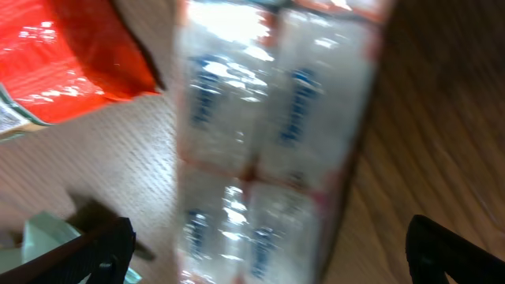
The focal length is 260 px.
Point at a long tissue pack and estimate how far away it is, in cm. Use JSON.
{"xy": [278, 56], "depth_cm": 13.6}
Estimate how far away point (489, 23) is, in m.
0.126
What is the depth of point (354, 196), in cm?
16.5
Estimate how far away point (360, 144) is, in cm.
15.3
